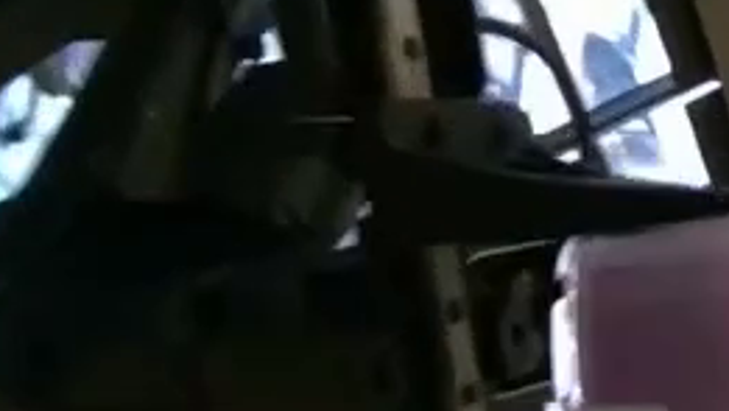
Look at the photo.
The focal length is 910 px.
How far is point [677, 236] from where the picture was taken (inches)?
5.3 in
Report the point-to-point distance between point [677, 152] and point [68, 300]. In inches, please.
148.7 in
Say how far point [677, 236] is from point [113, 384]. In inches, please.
6.9 in
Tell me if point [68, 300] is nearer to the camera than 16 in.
Yes
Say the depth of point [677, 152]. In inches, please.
148.7 in
